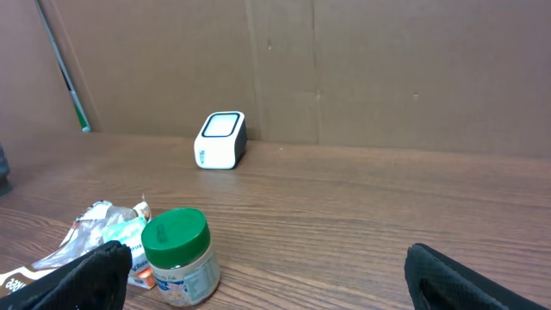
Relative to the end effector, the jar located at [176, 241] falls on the left.
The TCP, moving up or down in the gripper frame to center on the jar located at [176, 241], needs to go 11.4 centimetres down.
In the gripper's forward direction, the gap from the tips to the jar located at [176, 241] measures 13.3 centimetres.
